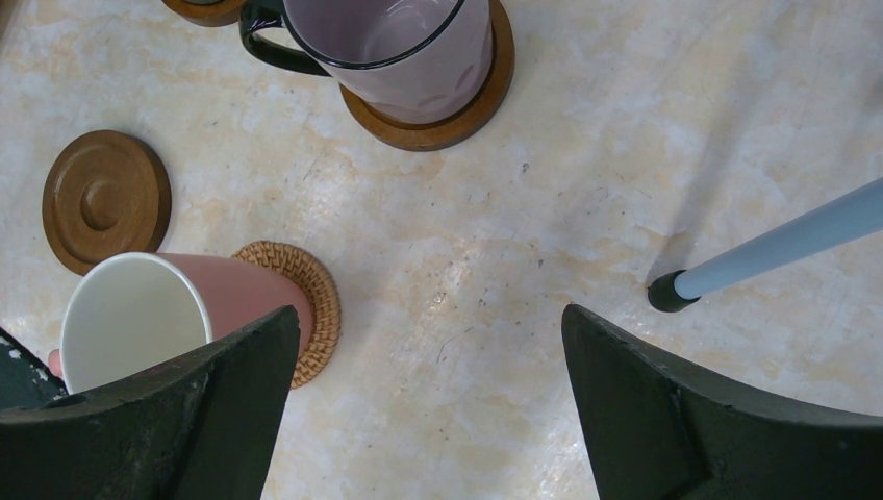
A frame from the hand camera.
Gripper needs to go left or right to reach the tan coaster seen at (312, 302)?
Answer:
left
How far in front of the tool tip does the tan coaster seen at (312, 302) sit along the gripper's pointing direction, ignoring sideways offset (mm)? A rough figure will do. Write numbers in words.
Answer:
eighty-one millimetres
